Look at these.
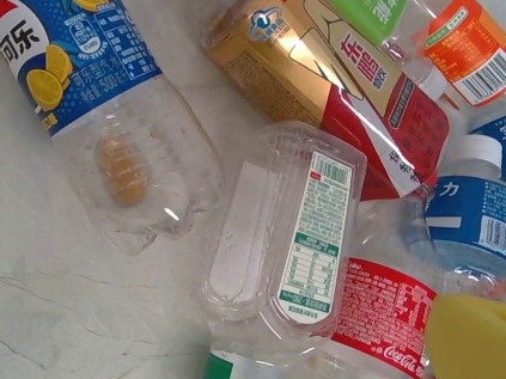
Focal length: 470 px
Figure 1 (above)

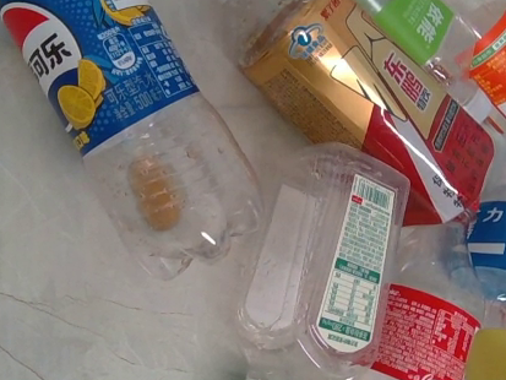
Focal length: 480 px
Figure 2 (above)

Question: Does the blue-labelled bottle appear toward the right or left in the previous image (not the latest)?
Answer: left

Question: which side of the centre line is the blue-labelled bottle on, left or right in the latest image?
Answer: left

